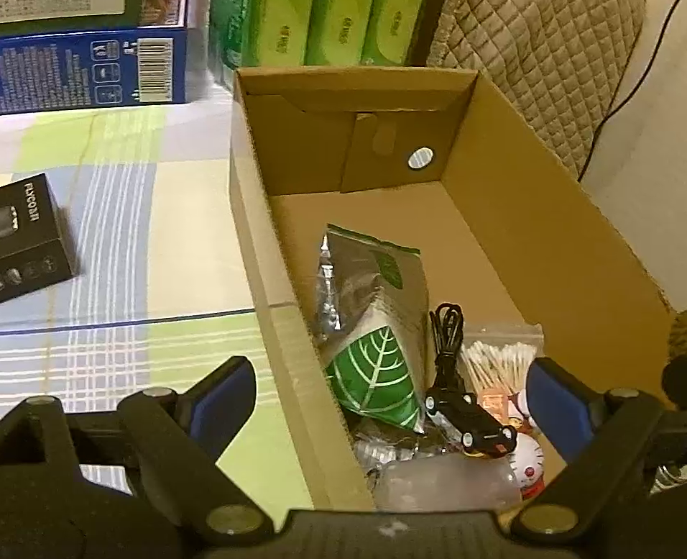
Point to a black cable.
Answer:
[445,349]

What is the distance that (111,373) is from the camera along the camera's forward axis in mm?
338

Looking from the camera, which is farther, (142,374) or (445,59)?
(445,59)

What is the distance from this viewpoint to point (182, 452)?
0.08 metres

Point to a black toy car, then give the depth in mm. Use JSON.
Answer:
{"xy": [472, 421], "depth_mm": 282}

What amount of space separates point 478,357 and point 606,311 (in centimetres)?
9.8

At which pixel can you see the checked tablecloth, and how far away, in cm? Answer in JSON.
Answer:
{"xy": [48, 356], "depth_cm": 33.4}

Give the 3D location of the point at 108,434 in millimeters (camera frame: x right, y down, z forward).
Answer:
(-44, 29, 90)

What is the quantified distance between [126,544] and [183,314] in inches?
13.21

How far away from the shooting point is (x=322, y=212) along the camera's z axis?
0.47 m

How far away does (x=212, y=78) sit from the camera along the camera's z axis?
1.883 feet

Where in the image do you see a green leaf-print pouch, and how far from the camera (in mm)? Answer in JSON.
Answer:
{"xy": [375, 327], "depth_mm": 328}

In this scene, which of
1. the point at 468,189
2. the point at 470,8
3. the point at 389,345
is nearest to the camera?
the point at 389,345

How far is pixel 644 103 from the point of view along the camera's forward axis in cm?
79.0

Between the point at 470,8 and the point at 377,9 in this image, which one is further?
the point at 470,8

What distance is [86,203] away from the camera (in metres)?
0.42

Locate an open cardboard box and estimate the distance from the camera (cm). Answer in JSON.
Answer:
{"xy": [551, 183], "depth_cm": 36.4}

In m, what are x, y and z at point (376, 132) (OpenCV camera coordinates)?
(0.027, -0.124, 0.441)

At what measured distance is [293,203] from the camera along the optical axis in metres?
0.47

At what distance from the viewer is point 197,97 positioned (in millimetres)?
544

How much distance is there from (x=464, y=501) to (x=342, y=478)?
0.10 meters

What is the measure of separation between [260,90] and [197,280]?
0.15m
